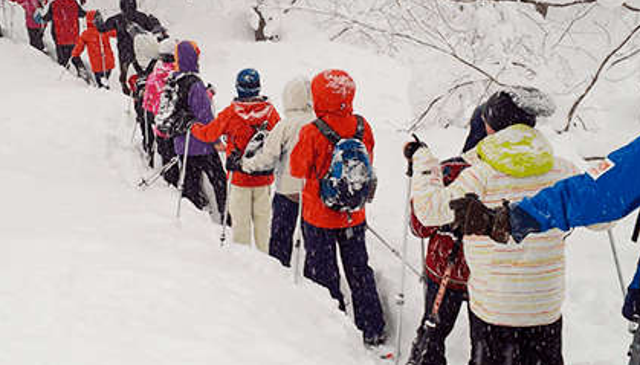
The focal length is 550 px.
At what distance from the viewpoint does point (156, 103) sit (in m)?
7.22

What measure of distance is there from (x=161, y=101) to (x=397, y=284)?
128 inches

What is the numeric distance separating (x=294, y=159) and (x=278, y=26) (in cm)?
924

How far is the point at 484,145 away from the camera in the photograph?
101 inches

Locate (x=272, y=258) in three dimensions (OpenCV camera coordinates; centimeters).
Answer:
(-42, 67, 495)

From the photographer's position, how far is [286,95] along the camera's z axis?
15.2 ft

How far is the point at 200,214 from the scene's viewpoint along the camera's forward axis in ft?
20.0

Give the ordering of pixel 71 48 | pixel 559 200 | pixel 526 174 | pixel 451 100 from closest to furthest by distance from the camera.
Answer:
pixel 559 200, pixel 526 174, pixel 451 100, pixel 71 48

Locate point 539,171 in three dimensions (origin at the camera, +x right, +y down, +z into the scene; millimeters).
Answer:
(1031, -53, 2542)

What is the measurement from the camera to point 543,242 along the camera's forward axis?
270cm

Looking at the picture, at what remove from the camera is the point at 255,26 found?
12.4 meters

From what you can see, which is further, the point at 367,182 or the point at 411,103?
the point at 411,103

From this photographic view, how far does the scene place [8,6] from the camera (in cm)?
1452

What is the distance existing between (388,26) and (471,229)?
479 cm

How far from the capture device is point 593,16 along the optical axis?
791cm

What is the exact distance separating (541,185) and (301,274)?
2945 millimetres

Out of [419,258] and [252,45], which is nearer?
[419,258]

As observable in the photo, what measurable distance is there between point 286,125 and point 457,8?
3589 millimetres

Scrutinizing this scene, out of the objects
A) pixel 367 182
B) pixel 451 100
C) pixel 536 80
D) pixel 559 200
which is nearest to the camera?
pixel 559 200

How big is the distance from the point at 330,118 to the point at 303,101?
1.96 feet

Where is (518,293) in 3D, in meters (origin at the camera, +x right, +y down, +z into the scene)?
(0.98, 0.55, 2.72)

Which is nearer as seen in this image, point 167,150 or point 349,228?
point 349,228

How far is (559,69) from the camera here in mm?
7991
